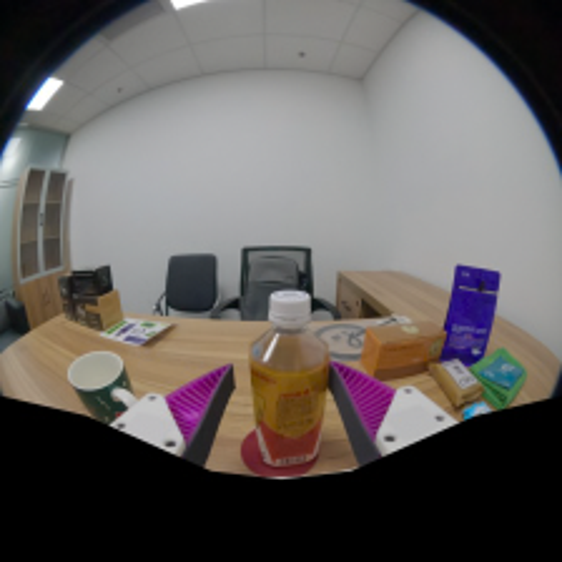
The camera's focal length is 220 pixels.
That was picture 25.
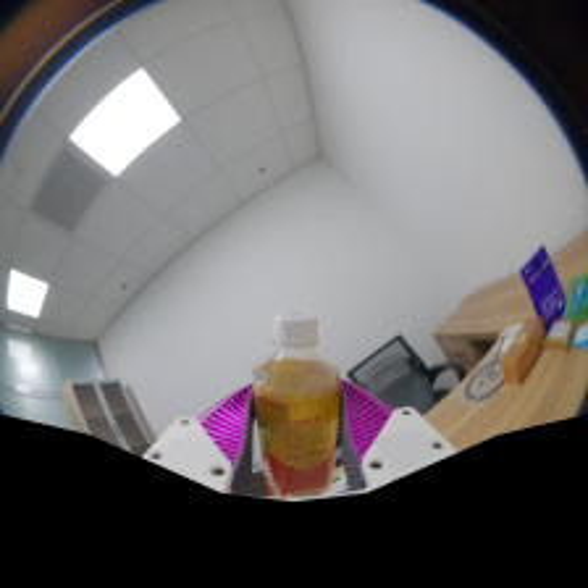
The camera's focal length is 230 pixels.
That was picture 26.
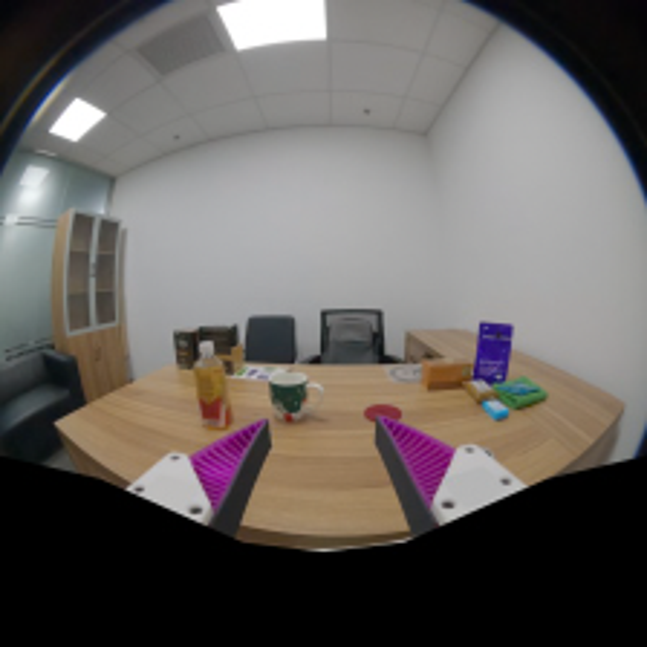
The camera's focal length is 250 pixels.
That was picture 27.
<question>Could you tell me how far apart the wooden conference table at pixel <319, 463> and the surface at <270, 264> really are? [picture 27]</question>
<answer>As the crow flies, the wooden conference table at pixel <319, 463> to the surface at <270, 264> is 184.7 centimeters.</answer>
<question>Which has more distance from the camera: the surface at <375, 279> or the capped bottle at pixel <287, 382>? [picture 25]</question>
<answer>In terms of distance to the camera, between the capped bottle at pixel <287, 382> and the surface at <375, 279> the larger belongs to the surface at <375, 279>.</answer>
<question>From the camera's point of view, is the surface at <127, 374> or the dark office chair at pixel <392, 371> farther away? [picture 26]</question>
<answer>Of the dark office chair at pixel <392, 371> and the surface at <127, 374>, the more distant from the viewpoint is the surface at <127, 374>.</answer>
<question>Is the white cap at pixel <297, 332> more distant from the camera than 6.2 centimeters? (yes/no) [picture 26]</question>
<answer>yes</answer>
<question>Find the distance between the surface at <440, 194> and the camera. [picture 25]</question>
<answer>The surface at <440, 194> has a depth from the camera of 84.6 centimeters.</answer>
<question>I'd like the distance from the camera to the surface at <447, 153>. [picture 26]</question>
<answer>From where the picture was taken, the surface at <447, 153> is about 77.0 centimeters away.</answer>
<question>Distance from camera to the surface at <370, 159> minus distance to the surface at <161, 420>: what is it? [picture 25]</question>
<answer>The surface at <370, 159> sits deeper in the scene than the surface at <161, 420>, by 143.7 centimeters.</answer>
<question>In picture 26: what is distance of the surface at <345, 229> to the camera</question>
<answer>The camera sees the surface at <345, 229> at a depth of 187.9 centimeters.</answer>
